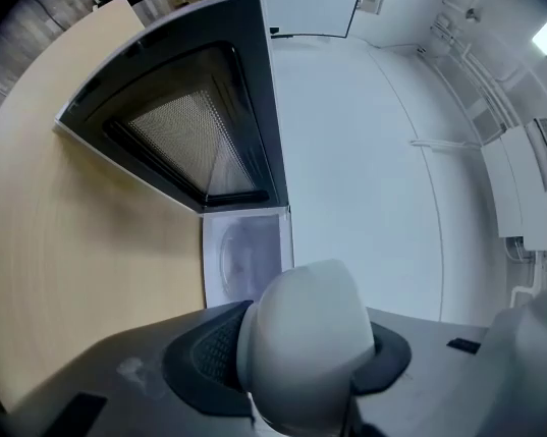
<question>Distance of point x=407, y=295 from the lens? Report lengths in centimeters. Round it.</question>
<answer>75 cm.</answer>
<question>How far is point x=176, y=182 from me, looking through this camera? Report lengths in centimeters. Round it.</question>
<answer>25 cm.</answer>
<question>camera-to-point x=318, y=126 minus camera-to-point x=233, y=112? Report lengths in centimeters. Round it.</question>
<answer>86 cm.</answer>
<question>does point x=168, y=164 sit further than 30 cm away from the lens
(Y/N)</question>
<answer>N.</answer>
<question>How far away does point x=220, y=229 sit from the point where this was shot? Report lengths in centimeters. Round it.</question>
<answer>41 cm.</answer>
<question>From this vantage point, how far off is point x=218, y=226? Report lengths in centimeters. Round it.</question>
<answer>41 cm.</answer>
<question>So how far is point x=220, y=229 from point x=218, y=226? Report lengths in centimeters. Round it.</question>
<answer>1 cm.</answer>
